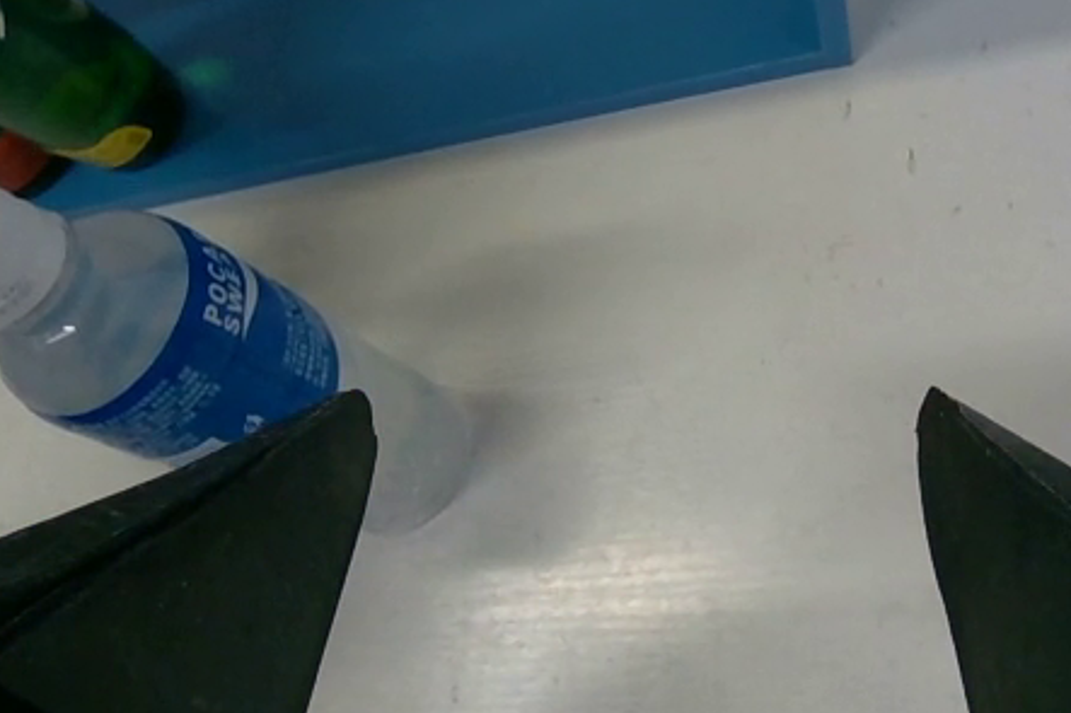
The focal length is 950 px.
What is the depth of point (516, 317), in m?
0.399
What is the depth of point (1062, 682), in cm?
9.3
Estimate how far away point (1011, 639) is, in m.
0.107
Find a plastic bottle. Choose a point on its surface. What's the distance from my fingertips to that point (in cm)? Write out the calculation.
Where the fingertips would meet: pixel (639, 419), depth ≈ 14.9 cm
Plastic bottle: pixel (126, 325), depth ≈ 23.0 cm
Ahead = object depth - fingertip depth = 23.0 - 14.9 = 8.1 cm
Right of the fingertips ≈ -12.8 cm
Down from the fingertips ≈ -1.3 cm
Total distance = √(ahead² + right² + down²) = √(8.1² + (-12.8)² + (-1.3)²) = 15.2 cm
